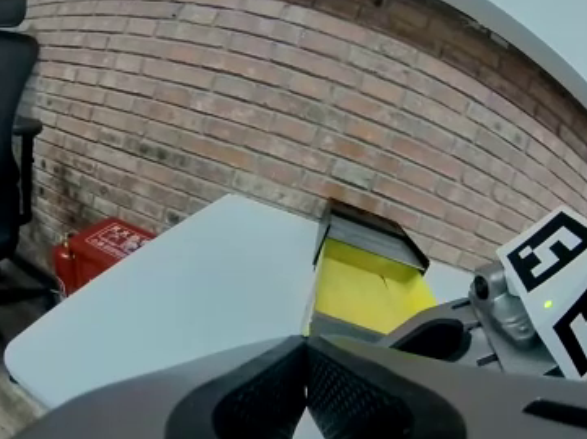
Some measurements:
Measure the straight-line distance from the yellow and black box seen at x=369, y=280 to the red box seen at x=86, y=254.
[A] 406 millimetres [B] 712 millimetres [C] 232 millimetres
B
